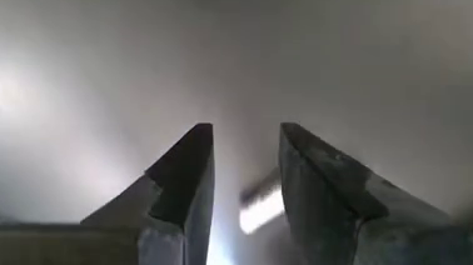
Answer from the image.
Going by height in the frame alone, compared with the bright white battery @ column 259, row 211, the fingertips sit higher.
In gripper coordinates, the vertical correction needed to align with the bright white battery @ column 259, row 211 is 8.1 cm down.
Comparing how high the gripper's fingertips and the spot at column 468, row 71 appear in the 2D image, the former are lower.
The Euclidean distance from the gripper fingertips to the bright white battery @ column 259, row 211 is 10.8 cm.
